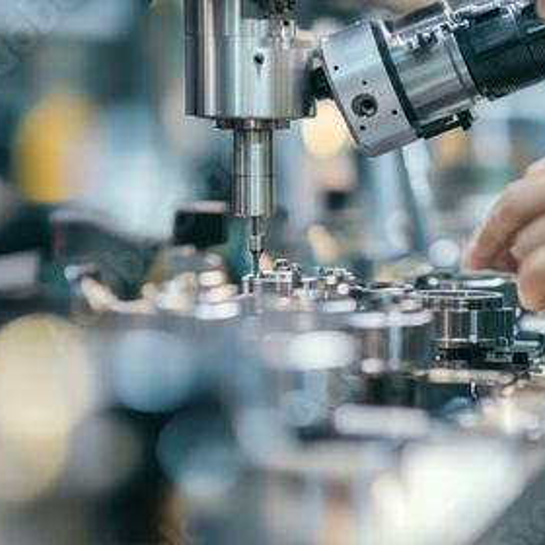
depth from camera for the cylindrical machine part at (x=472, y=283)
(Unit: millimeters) The depth is 1130 millimeters.
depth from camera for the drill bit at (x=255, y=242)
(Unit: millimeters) The depth is 1020 millimeters.
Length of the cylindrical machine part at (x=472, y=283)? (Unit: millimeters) Best guess, 59 millimeters.
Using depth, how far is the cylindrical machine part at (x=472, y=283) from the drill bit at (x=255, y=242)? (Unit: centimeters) roughly 16.0 centimeters
